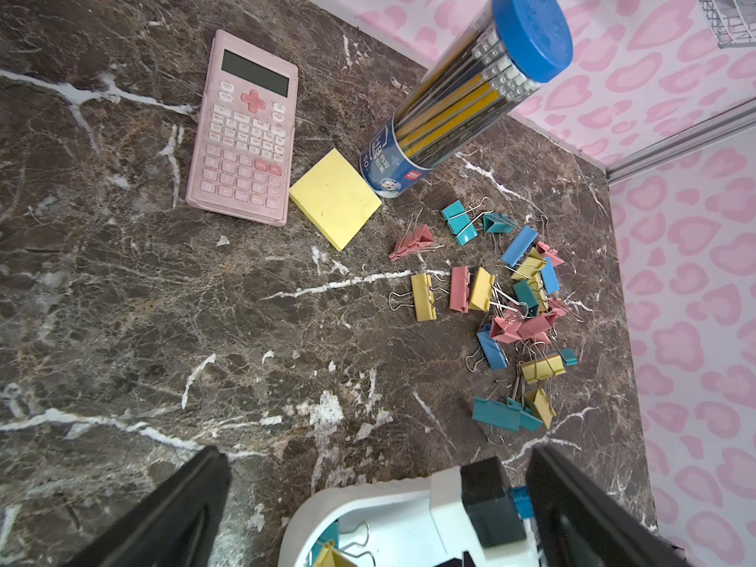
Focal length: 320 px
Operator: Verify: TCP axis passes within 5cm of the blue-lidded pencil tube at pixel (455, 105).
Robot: no
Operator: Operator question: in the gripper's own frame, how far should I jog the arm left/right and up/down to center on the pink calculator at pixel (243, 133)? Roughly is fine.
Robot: 12cm left, 7cm up
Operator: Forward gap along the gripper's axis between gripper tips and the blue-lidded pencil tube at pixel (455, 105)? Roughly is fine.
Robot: 22cm
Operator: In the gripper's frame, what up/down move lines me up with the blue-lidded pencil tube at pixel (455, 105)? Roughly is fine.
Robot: 9cm up
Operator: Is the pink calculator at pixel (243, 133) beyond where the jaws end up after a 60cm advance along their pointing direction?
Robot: no
